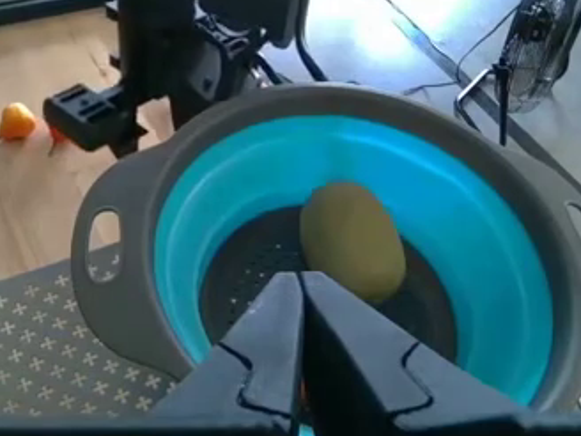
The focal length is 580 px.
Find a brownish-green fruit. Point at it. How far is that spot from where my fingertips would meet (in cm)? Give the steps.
Where the fingertips would meet: at (308, 290), depth ≈ 10.9 cm
Brownish-green fruit: at (349, 234), depth ≈ 29.1 cm
Ahead = object depth − fingertip depth = 29.1 − 10.9 = 18.2 cm
Right of the fingertips ≈ 3.9 cm
Down from the fingertips ≈ 0.3 cm
Straight-line distance = √(ahead² + right² + down²) = √(18.2² + 3.9² + 0.3²) = 18.6 cm
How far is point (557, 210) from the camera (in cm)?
27.5
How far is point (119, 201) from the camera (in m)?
0.246
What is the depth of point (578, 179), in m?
1.860
